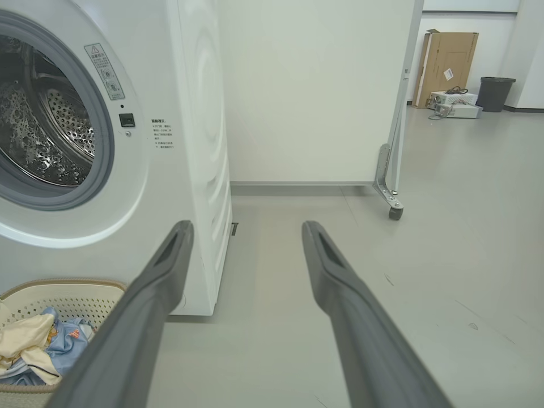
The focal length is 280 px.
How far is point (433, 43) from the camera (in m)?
2.316
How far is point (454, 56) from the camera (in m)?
2.342
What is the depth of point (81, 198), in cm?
50.8
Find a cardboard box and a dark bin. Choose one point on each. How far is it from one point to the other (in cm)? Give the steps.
Cardboard box: pixel (445, 65), depth: about 238.7 cm
Dark bin: pixel (494, 93), depth: about 223.9 cm
Gap across the image: about 44.4 cm
Depth gap = 238.7 - 223.9 = 14.8 cm
Total distance = sqrt(gap across the image^2 + depth gap^2) = sqrt(44.4^2 + 14.8^2) = 46.8 cm
